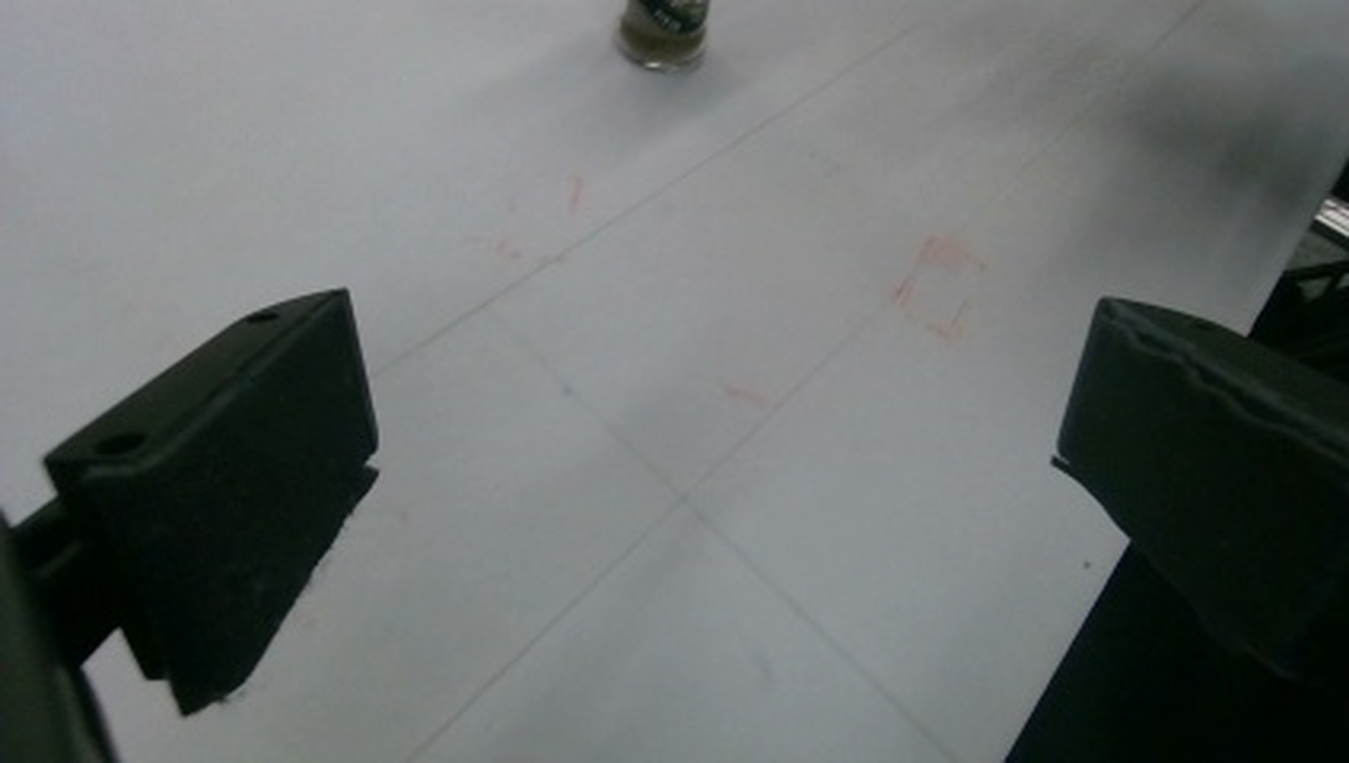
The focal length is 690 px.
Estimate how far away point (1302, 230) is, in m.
0.313
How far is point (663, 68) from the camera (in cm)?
30.4
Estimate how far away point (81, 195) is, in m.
0.230
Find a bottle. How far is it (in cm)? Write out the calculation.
Location: (666, 49)
Endpoints: (618, 34), (704, 34)
Size in the image = 704 - 618 = 86 px
Physical size: about 3.8 cm
Depth = focal length * physical size / size in the image = 690 * 3.8 / 86 = 30.5 cm
